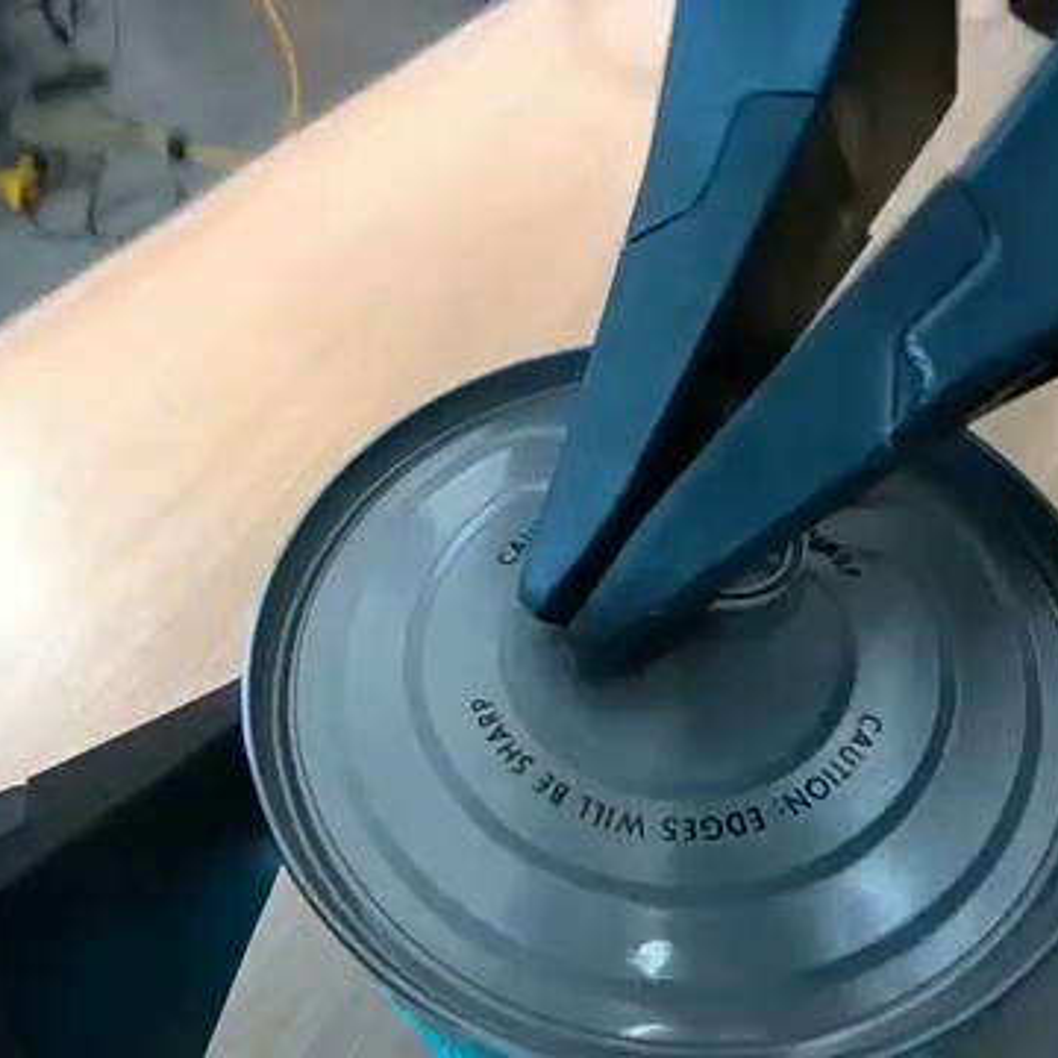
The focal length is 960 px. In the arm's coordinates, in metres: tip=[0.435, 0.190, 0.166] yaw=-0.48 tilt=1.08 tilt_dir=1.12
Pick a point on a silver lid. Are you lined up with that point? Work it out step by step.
Silver lid: pixel (697, 771)
Going straight down, the gripper lands at: (675, 704)
Gap right in the picture ≈ 0.001 m
Gap up in the picture ≈ -0.017 m
Picture right, in the arm's axes = (cos(yaw), sin(yaw)) = (cos(-0.48), sin(-0.48)) = (0.887, -0.462)
Picture up, in the arm's axes = (-sin(yaw), cos(yaw)) = (0.462, 0.887)
Move = gap right × picture right + gap up × picture up = 0.001 × (0.887, -0.462) + (-0.017) × (0.462, 0.887) = (-0.007, -0.016) m
Target = tip + move = (0.435, 0.190) + (-0.007, -0.016) = (0.428, 0.174) m
Length of the move = √((-0.007)² + (-0.016)²) = 0.017 m
Lined up (within 0.02 m)? 0.017 < 0.02, so yes
